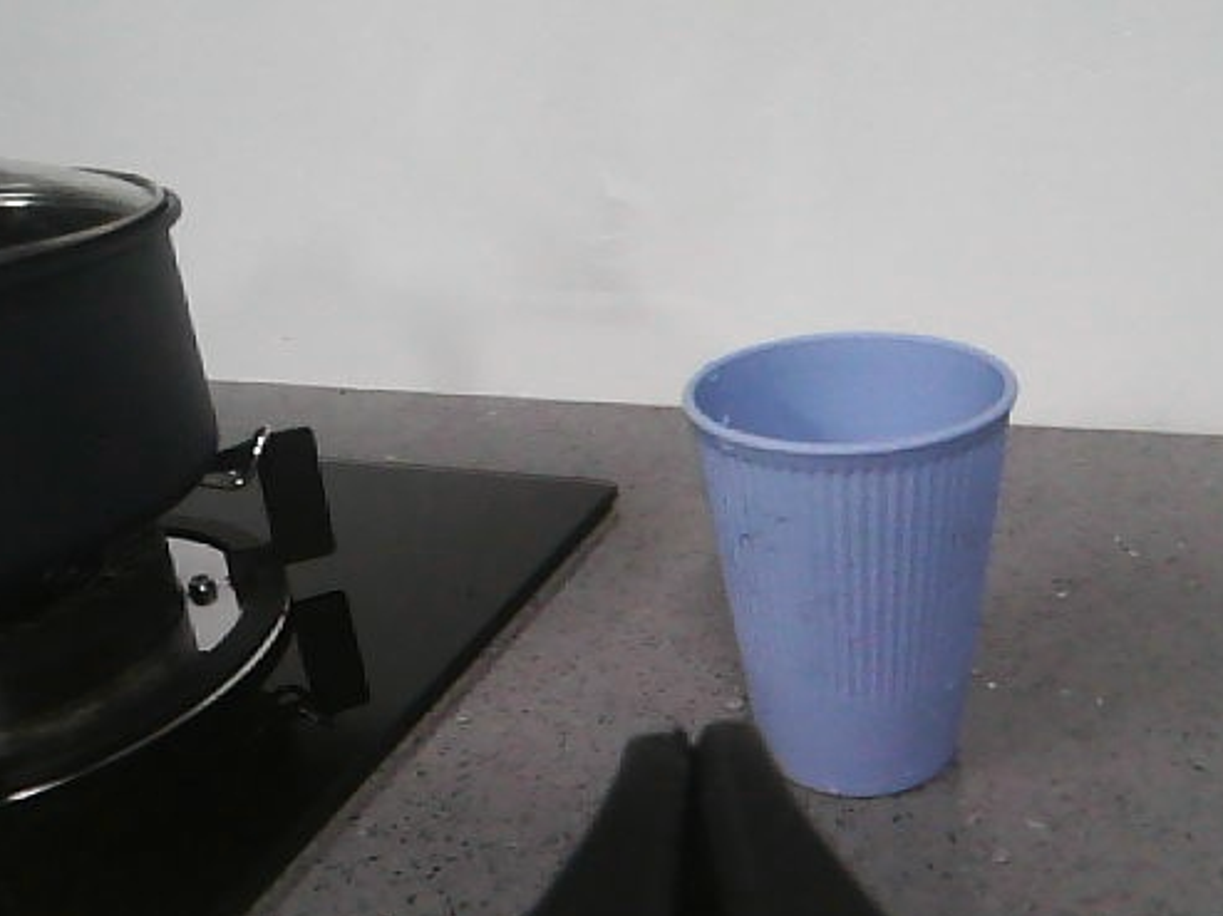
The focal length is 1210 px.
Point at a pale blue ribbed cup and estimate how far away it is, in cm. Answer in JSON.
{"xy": [884, 562], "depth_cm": 27.9}
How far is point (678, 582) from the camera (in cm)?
43.7
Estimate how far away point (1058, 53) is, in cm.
47.7
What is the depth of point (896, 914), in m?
0.28
